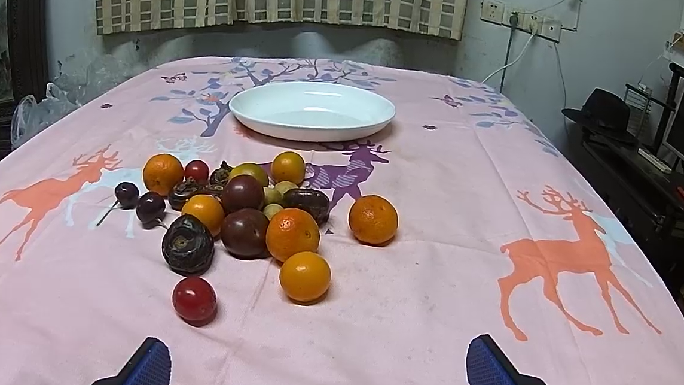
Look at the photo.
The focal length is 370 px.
Find the true width of the red cherry tomato seen at <193, 297>.
34 mm, roughly.
Give the depth of the wrinkled dark passion fruit seen at <186, 242> relative to the camera.
Close to 275 mm.
Compute the norm of the vector from the red cherry tomato seen at <193, 297> to the wrinkled dark passion fruit seen at <186, 242>.
Estimated: 59 mm.
